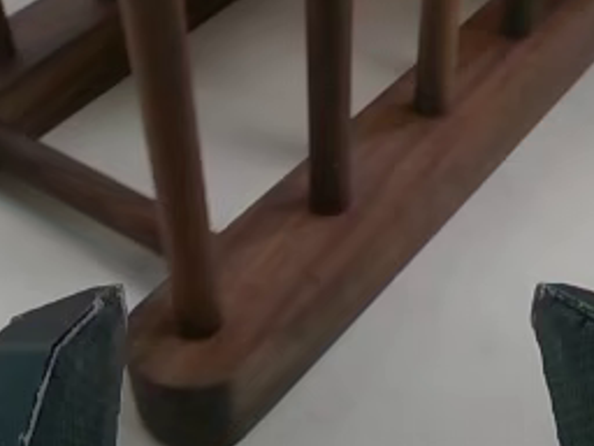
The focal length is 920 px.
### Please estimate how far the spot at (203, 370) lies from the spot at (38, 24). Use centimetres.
around 12.0 cm

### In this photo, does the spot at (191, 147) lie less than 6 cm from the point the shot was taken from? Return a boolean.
false

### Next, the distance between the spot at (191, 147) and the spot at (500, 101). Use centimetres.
around 9.1 cm

